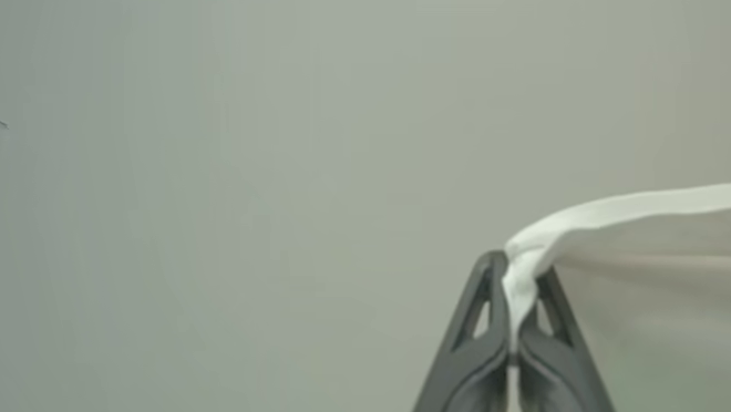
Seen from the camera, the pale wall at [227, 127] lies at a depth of 16 inches.
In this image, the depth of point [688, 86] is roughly 12 inches.
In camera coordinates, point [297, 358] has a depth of 15 inches.
